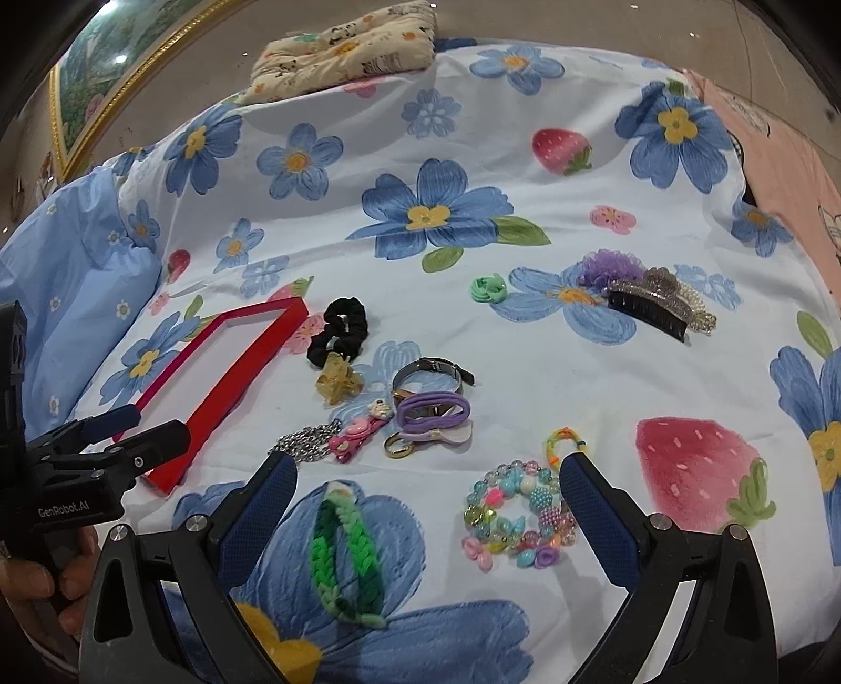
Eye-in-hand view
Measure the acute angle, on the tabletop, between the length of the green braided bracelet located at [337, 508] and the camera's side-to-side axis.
Around 80°.
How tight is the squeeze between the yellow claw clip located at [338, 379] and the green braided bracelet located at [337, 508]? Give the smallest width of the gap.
Around 97 mm.
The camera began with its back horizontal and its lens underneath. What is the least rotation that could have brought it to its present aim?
Around 55°.
